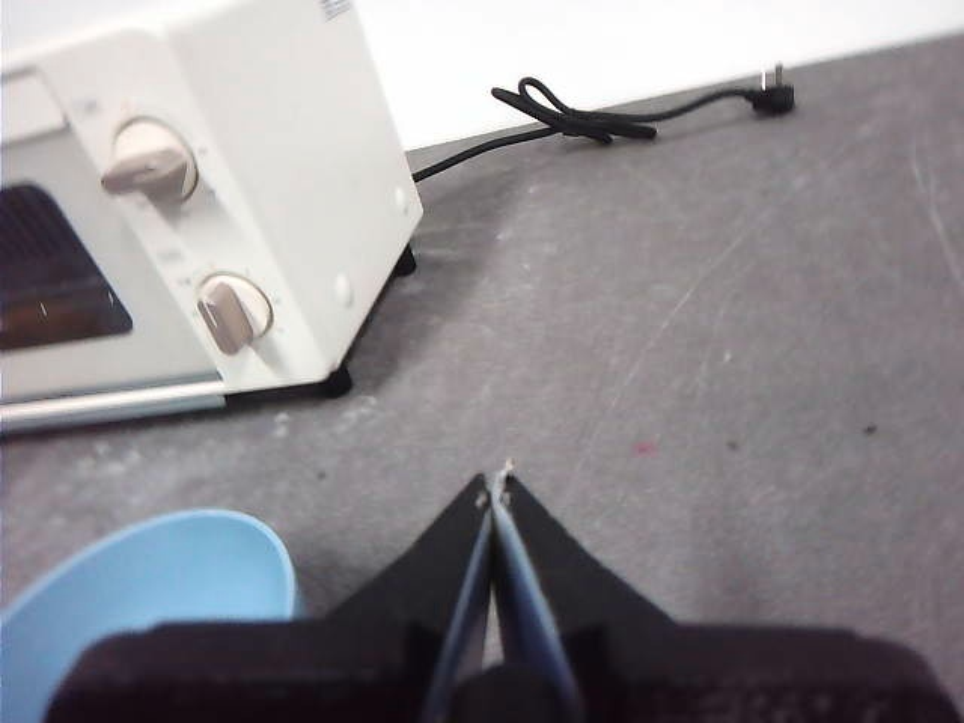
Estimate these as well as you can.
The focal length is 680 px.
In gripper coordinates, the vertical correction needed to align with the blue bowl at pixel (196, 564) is 9.9 cm down.
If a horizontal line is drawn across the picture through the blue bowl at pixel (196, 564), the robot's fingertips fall above it.
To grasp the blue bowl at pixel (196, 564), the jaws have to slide left.
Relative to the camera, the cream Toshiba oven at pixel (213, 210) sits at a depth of 30.5 cm.
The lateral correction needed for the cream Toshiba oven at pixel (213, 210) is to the left.
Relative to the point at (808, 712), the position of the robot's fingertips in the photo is higher.
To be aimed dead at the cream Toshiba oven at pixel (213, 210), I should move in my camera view up.
